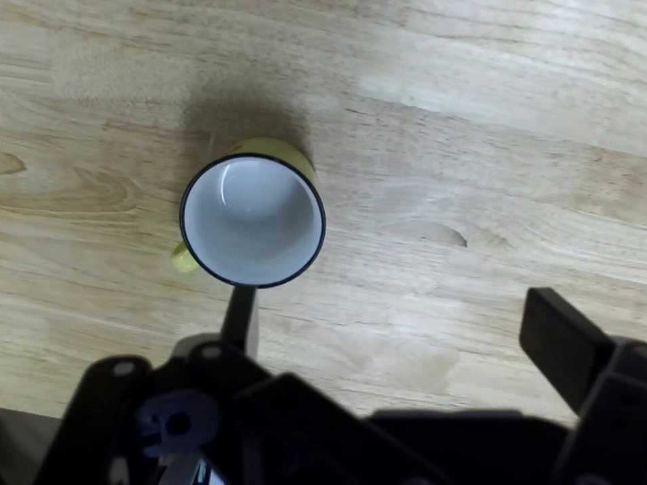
Q1. Report the depth value at the surface at [87, 131]. [millimeters] Just the number.
A1. 383

Q2. whats closer to the camera the surface at [450, 343] or the surface at [99, 91]
A2. surface at [99, 91]

Q3. Estimate the distance from the camera to the surface at [141, 331]. [millimeters] Just the number.
A3. 457

